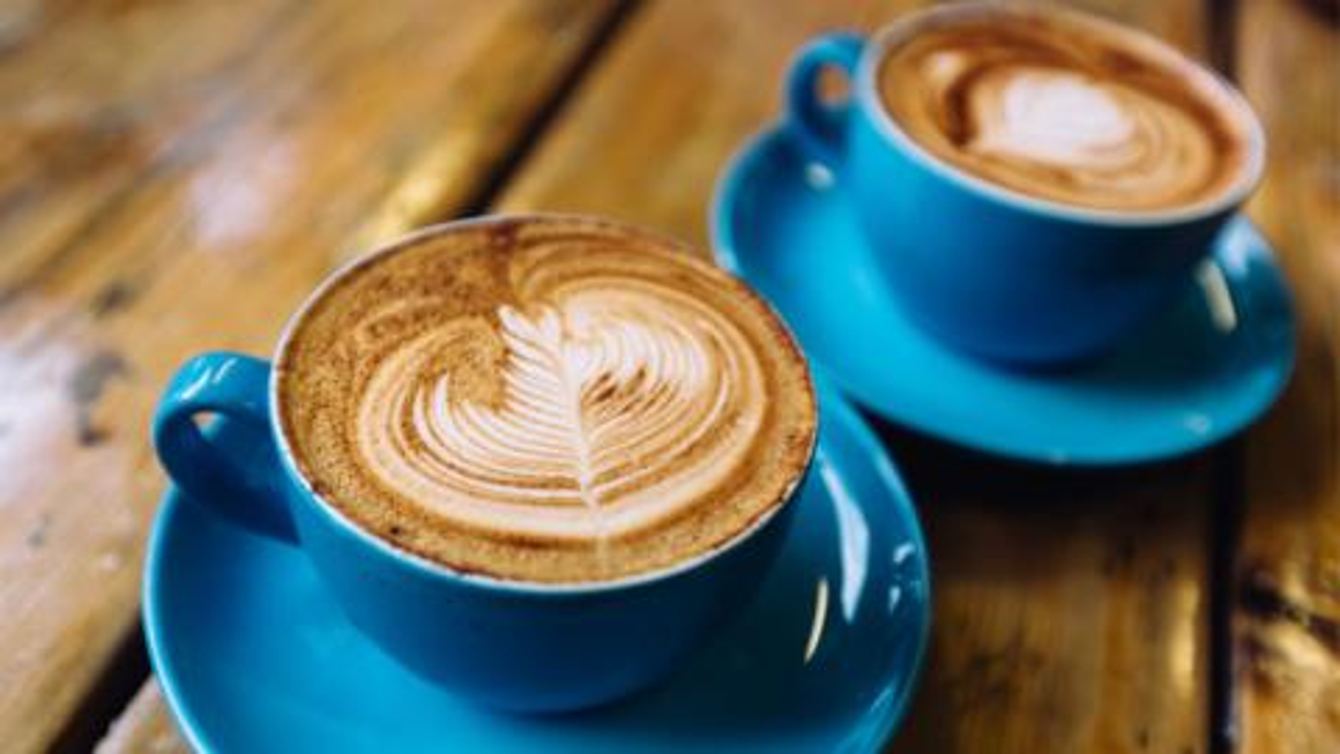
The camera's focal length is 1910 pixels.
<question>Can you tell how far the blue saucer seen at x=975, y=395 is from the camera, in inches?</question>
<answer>18.4 inches</answer>
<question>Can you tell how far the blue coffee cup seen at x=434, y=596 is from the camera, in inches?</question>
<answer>12.9 inches</answer>
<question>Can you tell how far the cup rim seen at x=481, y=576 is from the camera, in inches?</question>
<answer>12.8 inches</answer>
